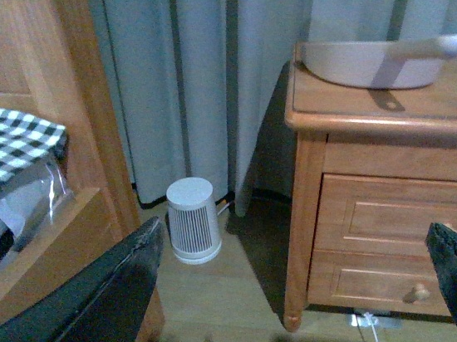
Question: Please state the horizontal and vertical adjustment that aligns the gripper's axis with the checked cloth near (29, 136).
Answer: Left: 27.9 cm, down: 9.3 cm.

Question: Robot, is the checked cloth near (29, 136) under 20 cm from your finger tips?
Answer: Nope.

